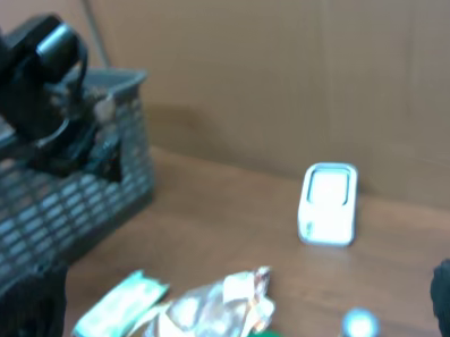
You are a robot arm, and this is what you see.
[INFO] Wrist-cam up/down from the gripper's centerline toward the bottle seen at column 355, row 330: down
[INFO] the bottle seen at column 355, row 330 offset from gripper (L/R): 82 millimeters to the right
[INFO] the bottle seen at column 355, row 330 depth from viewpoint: 307 millimeters
